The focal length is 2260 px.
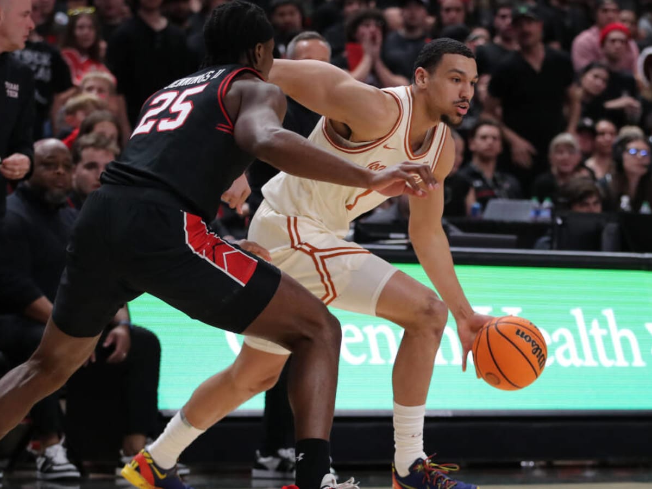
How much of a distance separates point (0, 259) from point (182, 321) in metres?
1.20

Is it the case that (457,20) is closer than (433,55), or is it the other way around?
(433,55)

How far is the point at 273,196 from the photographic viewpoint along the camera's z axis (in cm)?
1100

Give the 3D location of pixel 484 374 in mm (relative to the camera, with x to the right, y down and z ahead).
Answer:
(738, 607, 10547)

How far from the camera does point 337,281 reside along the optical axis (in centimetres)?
1027

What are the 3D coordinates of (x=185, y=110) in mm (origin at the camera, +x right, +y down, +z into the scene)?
(-542, -517, 8702)

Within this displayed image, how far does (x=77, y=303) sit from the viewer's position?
28.8ft

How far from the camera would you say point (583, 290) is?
15.3 metres

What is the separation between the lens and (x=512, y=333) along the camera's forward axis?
10511mm

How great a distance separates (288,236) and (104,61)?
473 inches

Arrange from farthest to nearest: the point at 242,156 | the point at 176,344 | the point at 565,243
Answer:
1. the point at 565,243
2. the point at 176,344
3. the point at 242,156

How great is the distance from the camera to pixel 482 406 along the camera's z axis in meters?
14.8

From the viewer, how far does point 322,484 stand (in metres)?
8.61

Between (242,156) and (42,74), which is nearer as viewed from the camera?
(242,156)

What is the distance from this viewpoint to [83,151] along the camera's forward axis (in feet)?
52.1

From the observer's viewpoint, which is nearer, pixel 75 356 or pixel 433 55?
pixel 75 356

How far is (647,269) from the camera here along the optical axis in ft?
51.2

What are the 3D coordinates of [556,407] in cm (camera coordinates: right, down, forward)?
(153, 108, 1499)

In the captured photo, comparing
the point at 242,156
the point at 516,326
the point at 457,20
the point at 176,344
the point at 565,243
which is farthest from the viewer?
the point at 457,20

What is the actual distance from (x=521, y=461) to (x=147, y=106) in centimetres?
637

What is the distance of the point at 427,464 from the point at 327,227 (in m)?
1.30

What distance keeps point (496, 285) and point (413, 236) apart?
3901 mm

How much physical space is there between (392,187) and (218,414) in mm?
3067
